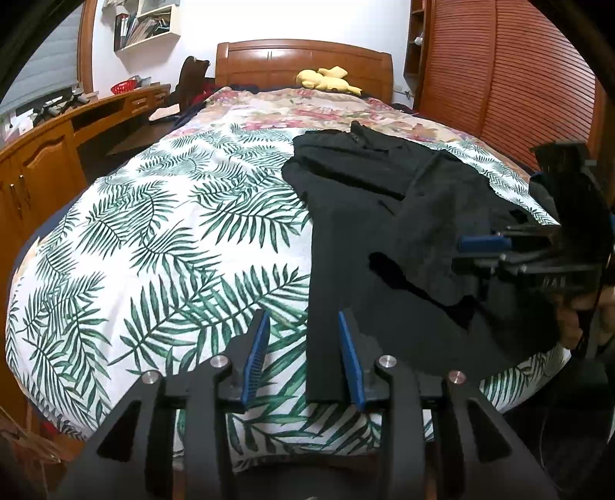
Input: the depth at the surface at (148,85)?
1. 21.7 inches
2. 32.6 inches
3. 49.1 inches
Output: 3
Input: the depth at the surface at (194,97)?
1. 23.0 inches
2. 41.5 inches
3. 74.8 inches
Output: 2
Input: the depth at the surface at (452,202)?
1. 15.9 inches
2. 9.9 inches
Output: 2
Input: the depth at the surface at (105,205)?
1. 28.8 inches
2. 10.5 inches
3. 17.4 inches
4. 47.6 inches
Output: 2
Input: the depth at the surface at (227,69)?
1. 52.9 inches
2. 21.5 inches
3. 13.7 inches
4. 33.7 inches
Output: 1
